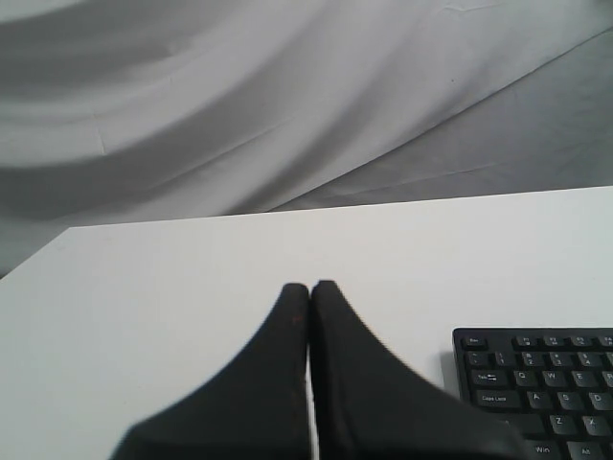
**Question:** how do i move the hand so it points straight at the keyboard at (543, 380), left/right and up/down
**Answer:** 160 millimeters to the right / 151 millimeters down

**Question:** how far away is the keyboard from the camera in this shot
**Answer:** 324 millimeters

